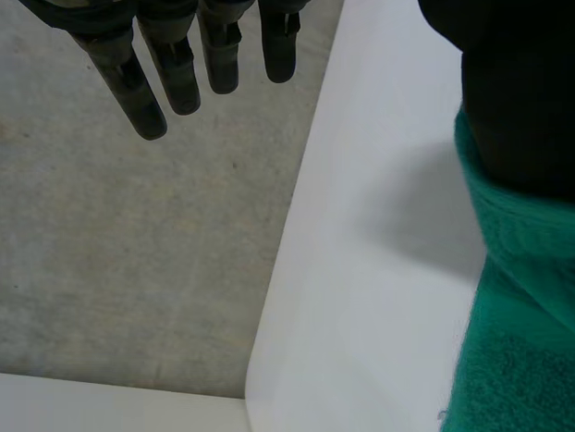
**Question:** How far is the surface at (411, 263) to the surface at (413, 19) (centimetres)? Digits only.
**Answer:** 22.3

**Question:** Range to the surface at (295, 302) (centimetres)? Digits only.
**Answer:** 44.1

**Question:** Please report the distance between the lens and the surface at (336, 169). Measure in centimetres. Digits only.
**Answer:** 41.5

**Question:** Checking: how far is the surface at (229, 198) from the surface at (295, 302) (centimetres)? Digits only.
**Answer:** 20.0

**Question:** Is the surface at (229, 198) or the surface at (411, 263) the nearer one?
**Answer:** surface at (411, 263)

**Question:** Is the surface at (413, 19) in excess of 18 centimeters from the lens?
**Answer:** yes

**Question:** What's the camera's distance to the surface at (1, 145) (centimetres)? Digits only.
**Answer:** 47.4

